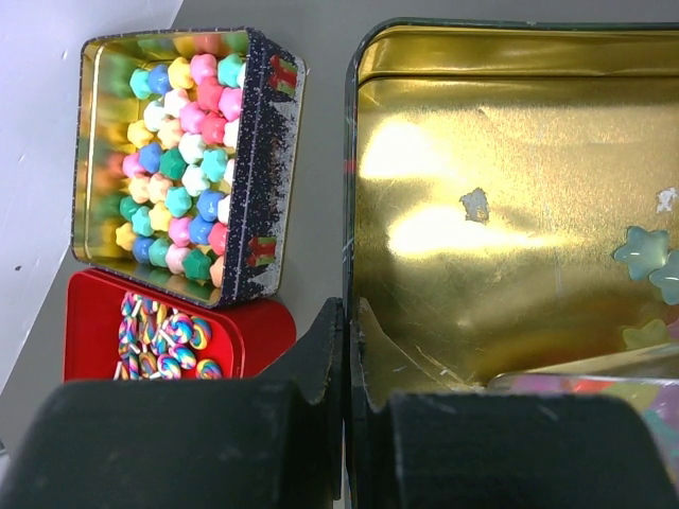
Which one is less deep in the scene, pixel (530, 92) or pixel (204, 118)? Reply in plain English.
The nearer to the camera, of pixel (530, 92) and pixel (204, 118), is pixel (530, 92).
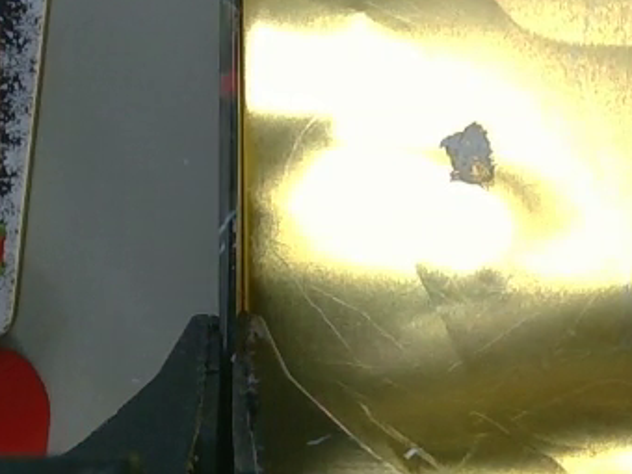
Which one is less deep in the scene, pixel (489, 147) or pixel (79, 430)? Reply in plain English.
The nearer to the camera, of pixel (489, 147) and pixel (79, 430), is pixel (489, 147).
